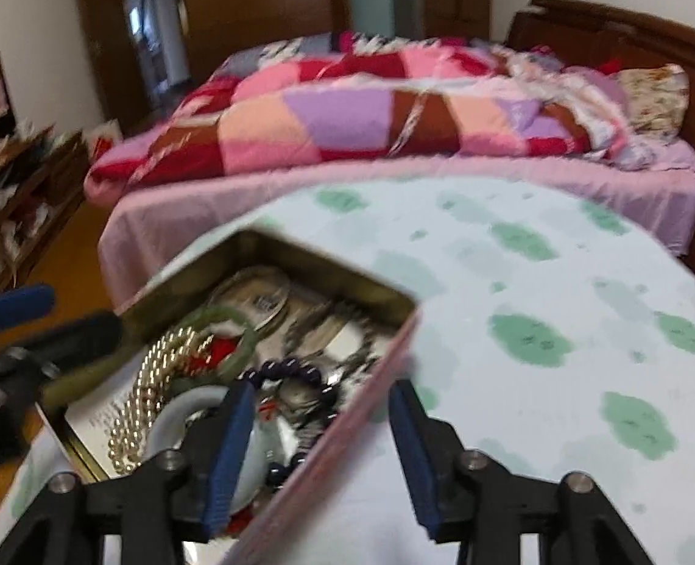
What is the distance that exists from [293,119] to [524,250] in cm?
63.8

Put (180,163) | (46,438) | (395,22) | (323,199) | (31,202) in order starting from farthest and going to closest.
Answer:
1. (395,22)
2. (31,202)
3. (180,163)
4. (323,199)
5. (46,438)

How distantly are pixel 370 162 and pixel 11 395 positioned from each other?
816 millimetres

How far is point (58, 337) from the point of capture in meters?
0.101

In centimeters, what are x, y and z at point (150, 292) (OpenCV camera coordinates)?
(-12.5, 0.6, 21.6)

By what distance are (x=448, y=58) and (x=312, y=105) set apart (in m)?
0.602

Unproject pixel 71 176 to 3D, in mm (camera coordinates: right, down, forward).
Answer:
(-1590, -642, 1678)

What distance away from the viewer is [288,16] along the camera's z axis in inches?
97.08

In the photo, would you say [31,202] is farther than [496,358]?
Yes

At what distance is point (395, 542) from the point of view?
0.499 ft

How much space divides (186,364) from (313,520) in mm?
114

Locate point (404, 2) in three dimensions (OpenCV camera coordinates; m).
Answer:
(0.591, -2.611, 2.746)

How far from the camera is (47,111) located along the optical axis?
174.7 cm

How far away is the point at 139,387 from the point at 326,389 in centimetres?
11.6

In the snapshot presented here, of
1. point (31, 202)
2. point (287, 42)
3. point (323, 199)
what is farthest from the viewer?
point (287, 42)

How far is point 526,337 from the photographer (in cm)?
24.8

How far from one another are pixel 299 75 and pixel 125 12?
3384mm

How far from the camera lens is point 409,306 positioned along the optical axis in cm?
22.3

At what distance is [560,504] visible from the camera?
0.063 m

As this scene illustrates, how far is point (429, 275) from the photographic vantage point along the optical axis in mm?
301

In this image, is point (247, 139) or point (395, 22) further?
point (395, 22)

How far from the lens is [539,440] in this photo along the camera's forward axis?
0.620ft

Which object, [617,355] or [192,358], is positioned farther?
[617,355]
